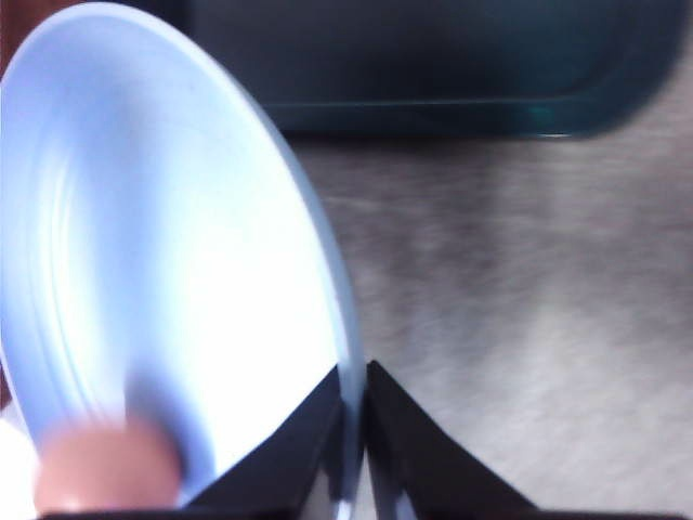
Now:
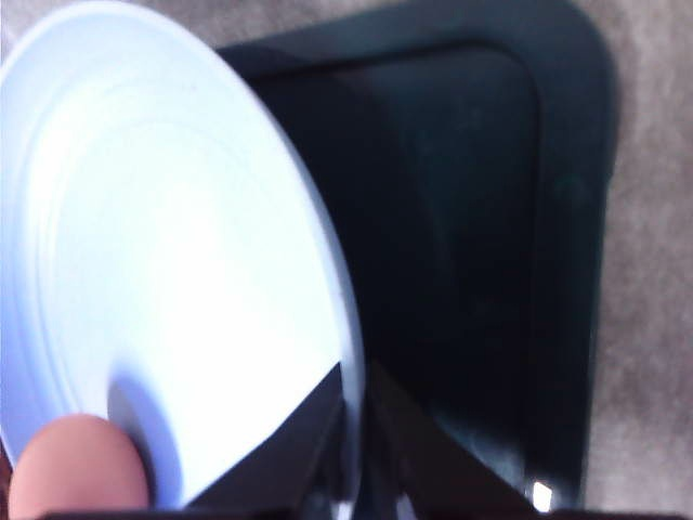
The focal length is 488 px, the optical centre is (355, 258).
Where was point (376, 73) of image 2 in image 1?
out of view
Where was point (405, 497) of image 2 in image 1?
on the gripper
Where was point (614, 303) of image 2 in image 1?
out of view
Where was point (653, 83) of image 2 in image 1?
out of view
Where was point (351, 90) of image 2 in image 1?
out of view
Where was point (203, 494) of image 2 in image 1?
on the gripper
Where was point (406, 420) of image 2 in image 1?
on the gripper
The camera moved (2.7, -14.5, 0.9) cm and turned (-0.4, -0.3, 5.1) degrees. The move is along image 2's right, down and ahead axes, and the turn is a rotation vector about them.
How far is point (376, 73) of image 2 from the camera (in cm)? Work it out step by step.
Same point in image 1: out of view, so can't triangulate
Depth ≈ 11.3 cm
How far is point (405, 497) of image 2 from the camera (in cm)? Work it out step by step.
Same point in image 1: it moves with the camera, so can't triangulate
Depth ≈ 7.0 cm
